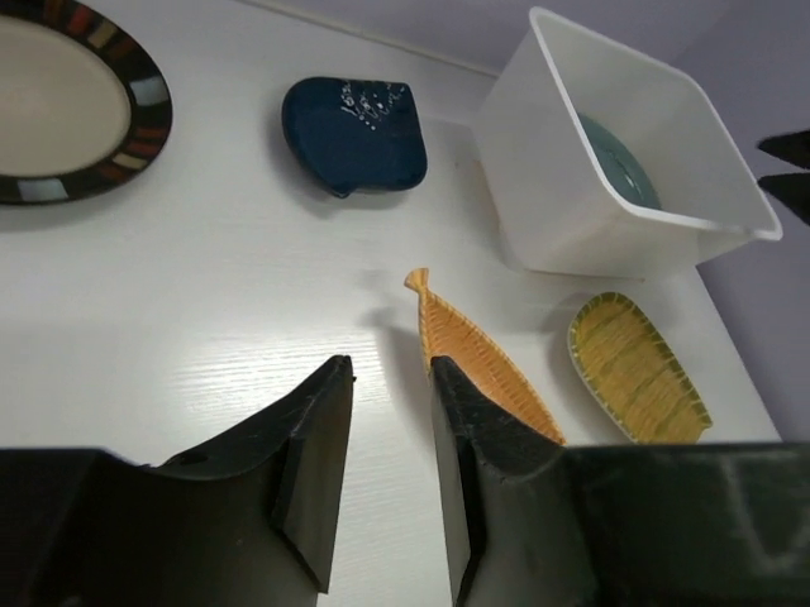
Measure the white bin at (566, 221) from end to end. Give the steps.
True size ~ 32.2 cm
Edge pixels: (580, 27), (656, 276)
Size in the image = sqrt((656 - 580)**2 + (276 - 27)**2) = 260 px
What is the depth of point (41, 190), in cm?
34.6
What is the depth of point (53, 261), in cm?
34.8
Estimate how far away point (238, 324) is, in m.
0.394
